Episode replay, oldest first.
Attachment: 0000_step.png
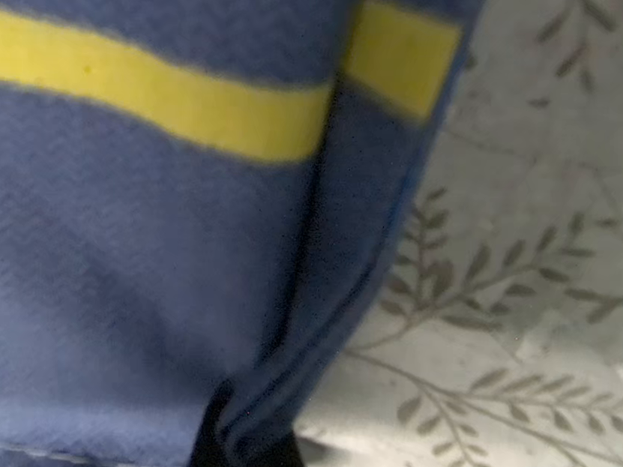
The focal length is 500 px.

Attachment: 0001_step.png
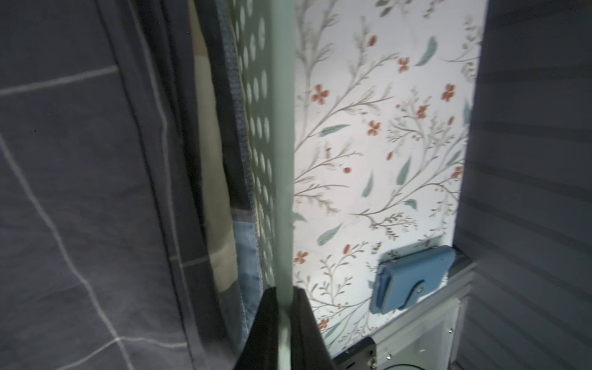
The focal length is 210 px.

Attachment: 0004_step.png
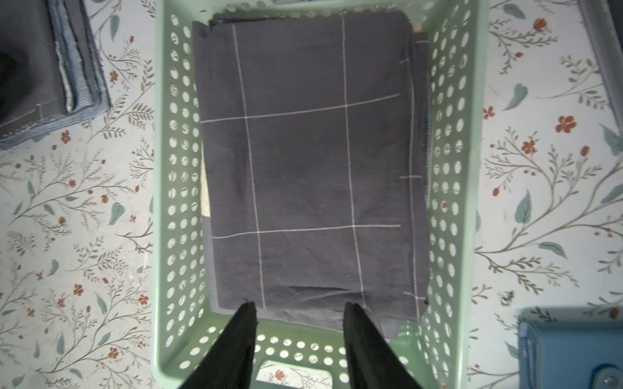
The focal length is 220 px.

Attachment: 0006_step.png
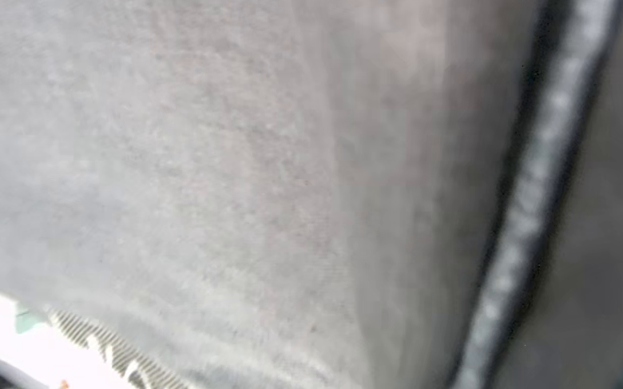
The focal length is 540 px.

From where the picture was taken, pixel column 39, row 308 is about 0.243 m away.
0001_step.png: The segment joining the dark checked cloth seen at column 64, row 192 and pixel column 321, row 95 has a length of 0.166 m.
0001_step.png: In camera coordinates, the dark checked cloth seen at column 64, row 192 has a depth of 0.097 m.
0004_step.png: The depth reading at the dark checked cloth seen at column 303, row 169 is 0.194 m.
